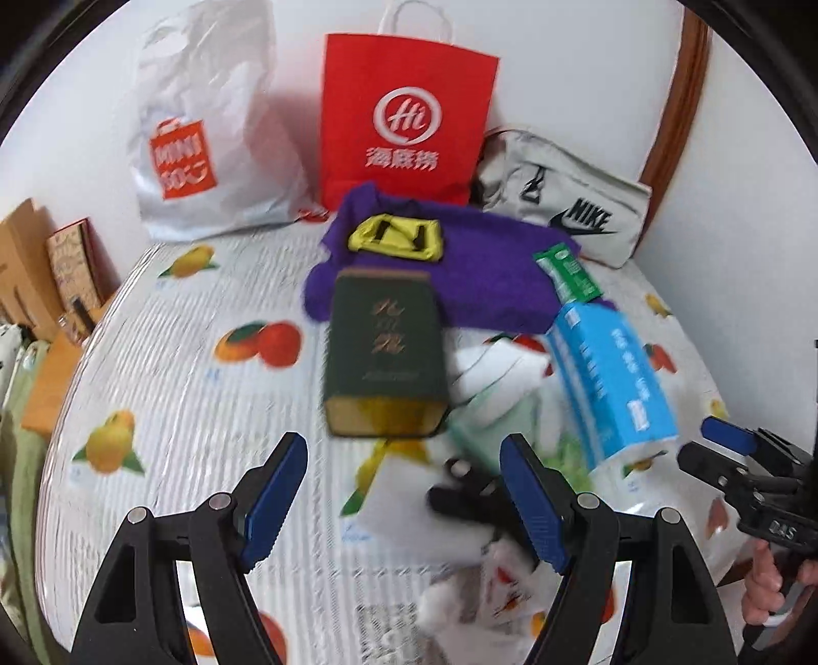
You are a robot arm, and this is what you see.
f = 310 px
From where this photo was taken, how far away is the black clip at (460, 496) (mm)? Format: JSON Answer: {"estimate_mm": 171}
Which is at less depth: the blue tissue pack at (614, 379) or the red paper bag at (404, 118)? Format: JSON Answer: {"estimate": "blue tissue pack"}
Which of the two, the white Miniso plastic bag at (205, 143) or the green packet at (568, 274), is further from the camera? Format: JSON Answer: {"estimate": "green packet"}
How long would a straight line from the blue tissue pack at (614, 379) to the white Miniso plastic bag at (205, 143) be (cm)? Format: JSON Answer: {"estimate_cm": 46.4}
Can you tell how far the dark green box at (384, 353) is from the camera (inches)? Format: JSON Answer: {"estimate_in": 7.7}
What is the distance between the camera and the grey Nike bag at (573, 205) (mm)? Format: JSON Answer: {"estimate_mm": 402}
